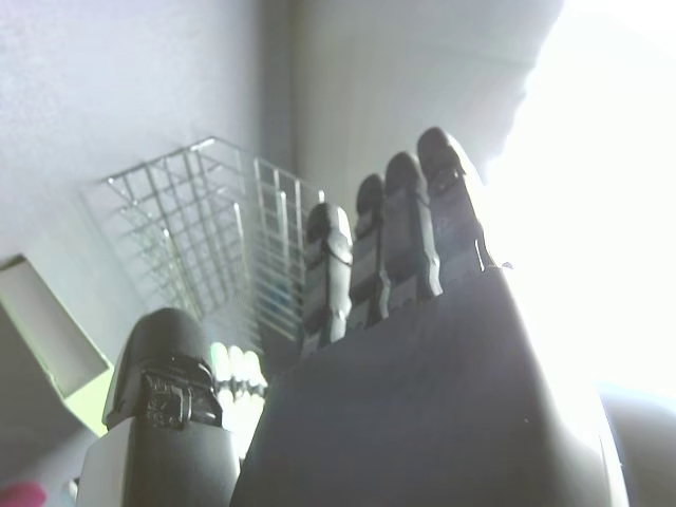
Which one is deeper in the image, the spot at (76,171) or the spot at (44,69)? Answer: the spot at (76,171)
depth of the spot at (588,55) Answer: 328mm
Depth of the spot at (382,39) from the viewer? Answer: 393mm
